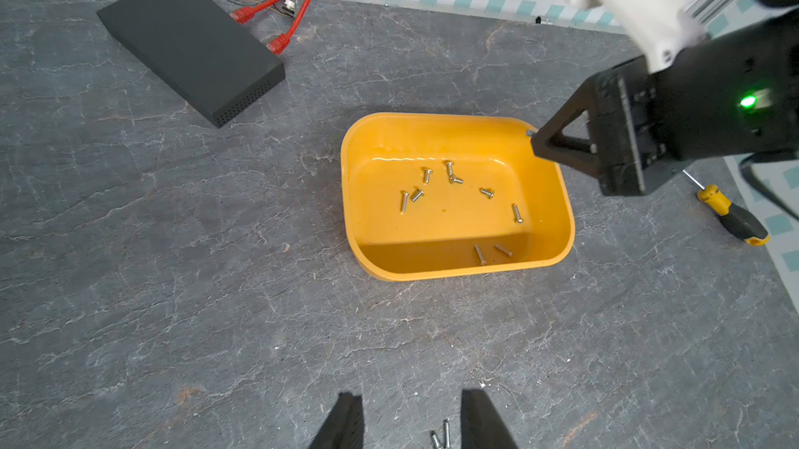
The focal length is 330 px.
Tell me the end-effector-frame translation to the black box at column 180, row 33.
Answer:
Left by 24.2 cm, up by 10.4 cm, forward by 33.9 cm
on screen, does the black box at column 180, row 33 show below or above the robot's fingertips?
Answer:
Above
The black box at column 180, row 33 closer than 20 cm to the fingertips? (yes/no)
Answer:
No
